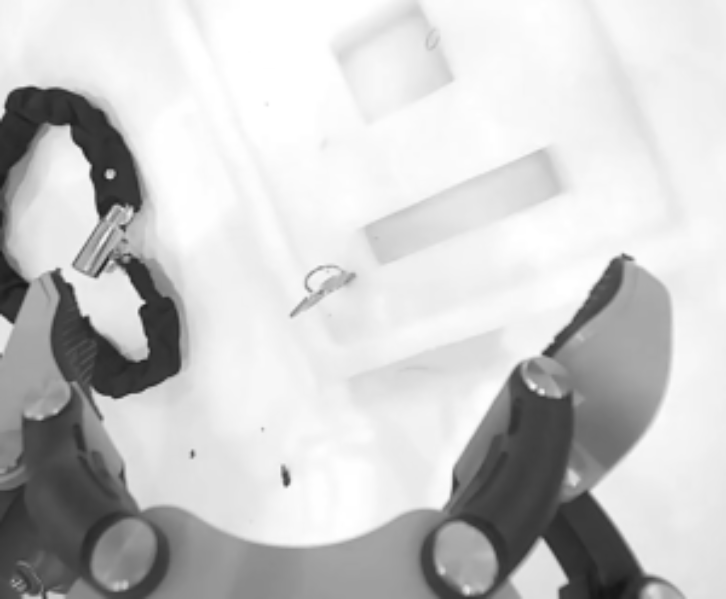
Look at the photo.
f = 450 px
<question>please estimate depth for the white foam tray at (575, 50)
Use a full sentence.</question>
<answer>The white foam tray at (575, 50) sits 201 mm from the camera.</answer>
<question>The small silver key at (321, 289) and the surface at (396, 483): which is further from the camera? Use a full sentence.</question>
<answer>As for the small silver key at (321, 289) and the surface at (396, 483), the farther away is the surface at (396, 483).</answer>
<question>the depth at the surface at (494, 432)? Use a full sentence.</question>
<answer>The surface at (494, 432) lies at roughly 85 mm from the camera.</answer>
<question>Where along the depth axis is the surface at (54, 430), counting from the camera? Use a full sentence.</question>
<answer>The camera is separated from the surface at (54, 430) by 75 mm.</answer>
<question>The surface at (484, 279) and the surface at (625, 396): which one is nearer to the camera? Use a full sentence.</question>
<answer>Out of the surface at (484, 279) and the surface at (625, 396), closest to the camera is the surface at (625, 396).</answer>
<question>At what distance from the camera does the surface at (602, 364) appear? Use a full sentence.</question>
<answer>Seen from the camera, the surface at (602, 364) lies at a depth of 90 mm.</answer>
